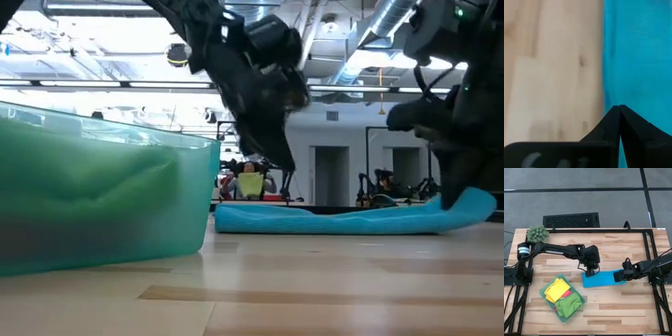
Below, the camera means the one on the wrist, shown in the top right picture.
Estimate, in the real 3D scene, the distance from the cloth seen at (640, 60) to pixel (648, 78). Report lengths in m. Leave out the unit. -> 0.024
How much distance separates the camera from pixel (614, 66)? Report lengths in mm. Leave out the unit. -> 178
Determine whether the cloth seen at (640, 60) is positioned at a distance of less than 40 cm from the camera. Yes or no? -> yes
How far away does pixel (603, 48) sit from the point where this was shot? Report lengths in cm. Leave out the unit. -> 18.9
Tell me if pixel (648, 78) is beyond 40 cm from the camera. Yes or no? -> no
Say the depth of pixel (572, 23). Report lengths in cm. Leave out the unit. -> 19.4
